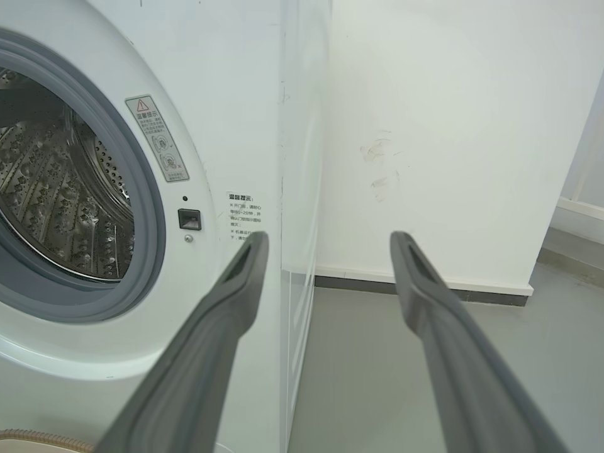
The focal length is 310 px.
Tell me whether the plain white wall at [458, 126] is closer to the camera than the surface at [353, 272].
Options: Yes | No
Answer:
Yes
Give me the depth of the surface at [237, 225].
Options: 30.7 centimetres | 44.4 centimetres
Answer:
30.7 centimetres
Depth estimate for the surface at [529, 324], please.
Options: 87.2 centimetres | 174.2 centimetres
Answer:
87.2 centimetres
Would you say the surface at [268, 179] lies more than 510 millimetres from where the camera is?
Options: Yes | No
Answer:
No
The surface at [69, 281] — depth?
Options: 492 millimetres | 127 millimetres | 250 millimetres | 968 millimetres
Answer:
492 millimetres
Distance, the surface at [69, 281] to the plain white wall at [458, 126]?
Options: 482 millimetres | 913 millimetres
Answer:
913 millimetres
